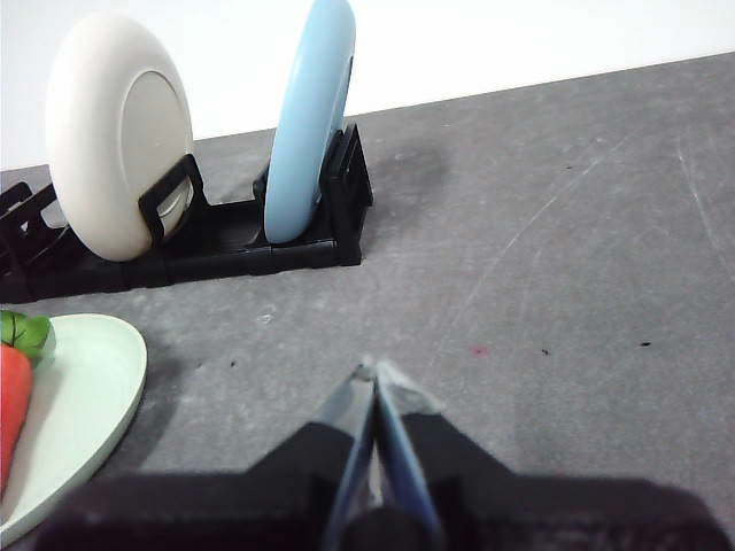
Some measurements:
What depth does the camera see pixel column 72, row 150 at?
That's 342 mm.
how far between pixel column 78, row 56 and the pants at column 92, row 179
I can't find the pants in this picture.
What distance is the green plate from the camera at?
339 mm or so.
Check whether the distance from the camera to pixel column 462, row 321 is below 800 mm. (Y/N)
Y
